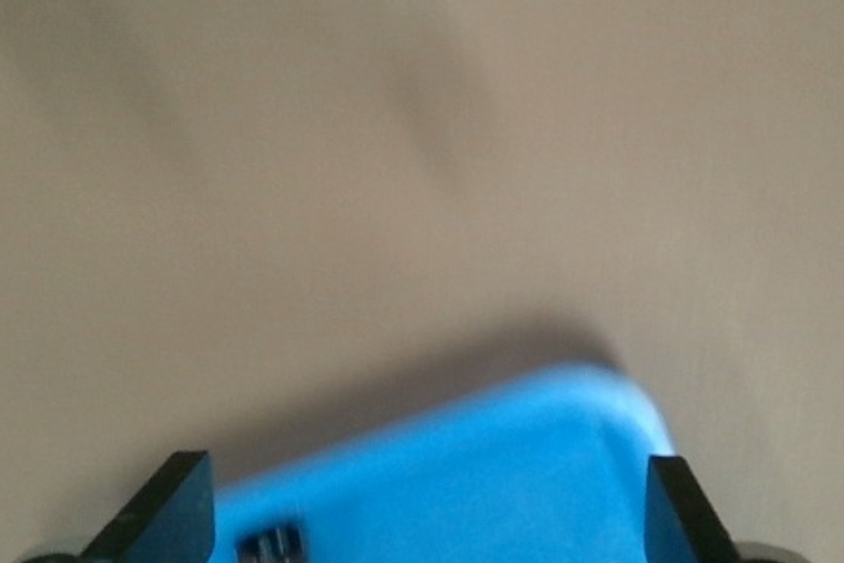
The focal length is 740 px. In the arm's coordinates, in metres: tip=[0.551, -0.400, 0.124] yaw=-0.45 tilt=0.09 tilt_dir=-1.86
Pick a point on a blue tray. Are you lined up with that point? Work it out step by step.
Blue tray: pixel (476, 527)
Spot straight below the gripper: (445, 314)
Error right in the picture ~ 0.011 m
Error up in the picture ~ -0.090 m
Picture right, in the arm's axes = (cos(yaw), sin(yaw)) = (cos(-0.45), sin(-0.45)) = (0.900, -0.435)
Picture up, in the arm's axes = (-sin(yaw), cos(yaw)) = (0.435, 0.900)
Move = error right * picture right + error up * picture up = 0.011 * (0.900, -0.435) + (-0.090) * (0.435, 0.900) = (-0.029, -0.086) m
Target = tip + move = (0.551, -0.400) + (-0.029, -0.086) = (0.522, -0.486) m
Distance to move = sqrt((-0.029)**2 + (-0.086)**2) = 0.091 m
Lined up (within 0.02 m)? 0.091 >= 0.02, so no
